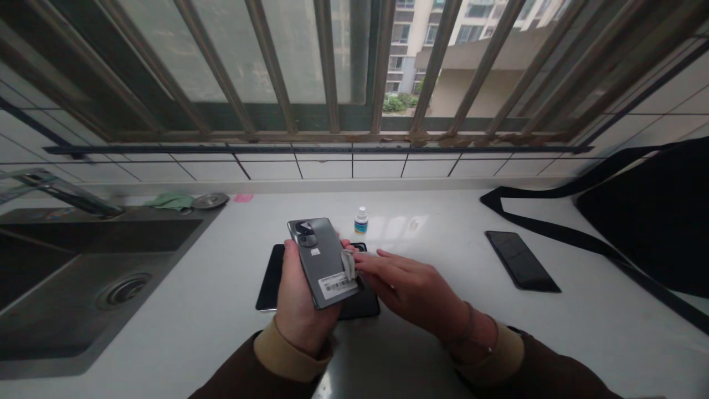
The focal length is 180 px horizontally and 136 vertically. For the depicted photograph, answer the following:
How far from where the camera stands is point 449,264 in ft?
1.24

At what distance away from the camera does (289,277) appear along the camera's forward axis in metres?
0.22

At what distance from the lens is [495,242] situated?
0.41m

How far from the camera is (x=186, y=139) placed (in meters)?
0.42

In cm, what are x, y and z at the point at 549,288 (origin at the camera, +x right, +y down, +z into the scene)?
(34.4, 21.4, 32.3)

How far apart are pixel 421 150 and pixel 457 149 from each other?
101mm

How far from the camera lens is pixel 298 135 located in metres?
0.43

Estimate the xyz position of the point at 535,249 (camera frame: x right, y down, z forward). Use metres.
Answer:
(0.388, 0.146, 0.393)

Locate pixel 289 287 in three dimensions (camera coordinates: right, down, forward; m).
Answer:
(-0.084, 0.139, 0.212)

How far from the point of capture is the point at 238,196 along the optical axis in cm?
52.9

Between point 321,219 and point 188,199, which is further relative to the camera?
point 188,199

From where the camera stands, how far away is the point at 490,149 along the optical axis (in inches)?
18.96

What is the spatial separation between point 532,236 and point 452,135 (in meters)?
0.38

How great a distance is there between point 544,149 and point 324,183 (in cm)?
63.4

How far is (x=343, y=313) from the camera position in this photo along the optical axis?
0.28 metres

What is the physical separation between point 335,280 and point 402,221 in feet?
0.94

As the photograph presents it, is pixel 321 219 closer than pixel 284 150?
Yes

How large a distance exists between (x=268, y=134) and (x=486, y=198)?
0.64 meters

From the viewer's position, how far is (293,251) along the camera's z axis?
0.797 ft

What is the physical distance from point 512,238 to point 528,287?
0.459ft
